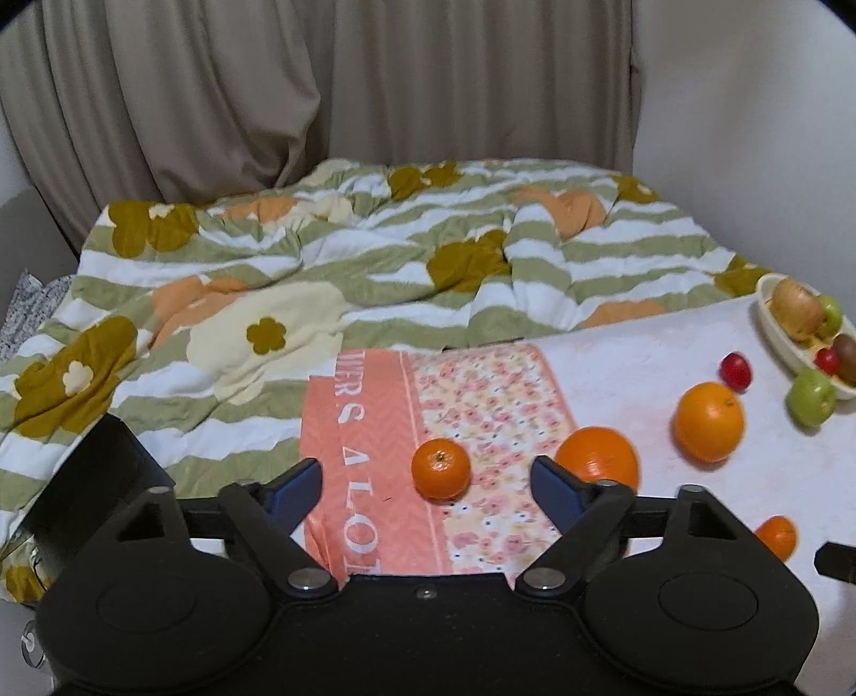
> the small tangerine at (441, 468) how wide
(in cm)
about 3.7 cm
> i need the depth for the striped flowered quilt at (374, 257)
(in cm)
about 75.5 cm
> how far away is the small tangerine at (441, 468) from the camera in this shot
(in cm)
about 23.3 cm
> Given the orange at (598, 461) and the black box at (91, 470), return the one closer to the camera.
the orange
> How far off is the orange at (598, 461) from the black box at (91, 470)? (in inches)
about 27.0 in
